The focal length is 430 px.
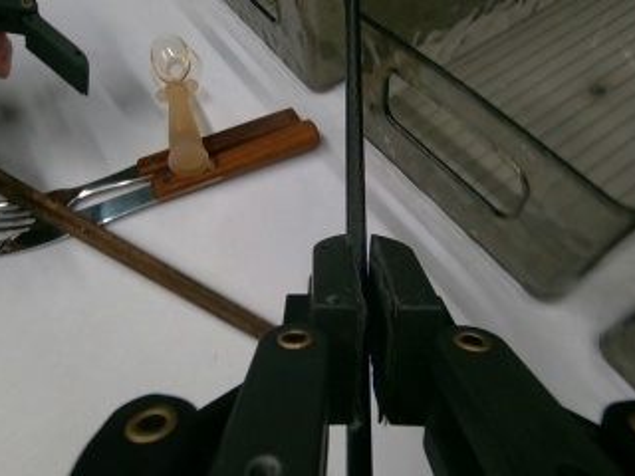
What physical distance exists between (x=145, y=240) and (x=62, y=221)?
1.92 inches

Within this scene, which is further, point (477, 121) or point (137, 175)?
point (137, 175)

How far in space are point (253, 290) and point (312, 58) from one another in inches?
5.54

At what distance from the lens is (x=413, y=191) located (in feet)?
0.75

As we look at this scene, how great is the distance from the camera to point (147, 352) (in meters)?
0.20

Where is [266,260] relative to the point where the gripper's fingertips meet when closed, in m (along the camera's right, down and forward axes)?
(-0.034, 0.003, 0.106)

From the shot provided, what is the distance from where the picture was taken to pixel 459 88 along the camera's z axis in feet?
0.53

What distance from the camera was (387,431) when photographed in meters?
0.17

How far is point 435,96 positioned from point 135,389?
18.2 cm

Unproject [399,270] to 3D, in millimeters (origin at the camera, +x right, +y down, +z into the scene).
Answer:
(16, 7, 86)

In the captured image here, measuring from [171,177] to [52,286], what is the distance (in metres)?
0.08

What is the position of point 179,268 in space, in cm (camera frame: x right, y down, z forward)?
(-7.1, 1.6, 22.0)

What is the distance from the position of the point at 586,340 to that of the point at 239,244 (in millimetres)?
166

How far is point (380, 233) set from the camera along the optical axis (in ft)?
0.72

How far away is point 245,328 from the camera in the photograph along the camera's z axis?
197 mm

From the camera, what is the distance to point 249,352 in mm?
196

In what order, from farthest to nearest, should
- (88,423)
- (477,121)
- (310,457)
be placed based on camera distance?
(88,423), (477,121), (310,457)

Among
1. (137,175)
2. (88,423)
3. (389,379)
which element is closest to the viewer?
(389,379)

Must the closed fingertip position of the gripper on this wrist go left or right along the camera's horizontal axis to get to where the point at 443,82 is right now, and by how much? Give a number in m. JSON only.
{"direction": "right", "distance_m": 0.040}

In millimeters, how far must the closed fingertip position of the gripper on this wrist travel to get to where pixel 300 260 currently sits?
105

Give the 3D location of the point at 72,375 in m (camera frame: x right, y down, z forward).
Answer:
(-0.114, 0.064, 0.198)

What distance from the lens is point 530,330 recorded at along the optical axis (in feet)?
0.62

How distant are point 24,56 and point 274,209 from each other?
253mm

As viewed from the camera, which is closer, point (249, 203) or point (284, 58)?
point (249, 203)

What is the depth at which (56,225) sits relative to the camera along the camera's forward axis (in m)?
0.23

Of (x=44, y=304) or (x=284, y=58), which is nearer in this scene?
(x=44, y=304)

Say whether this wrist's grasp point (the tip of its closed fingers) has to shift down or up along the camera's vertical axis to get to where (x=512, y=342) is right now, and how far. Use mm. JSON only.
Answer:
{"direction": "down", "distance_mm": 37}
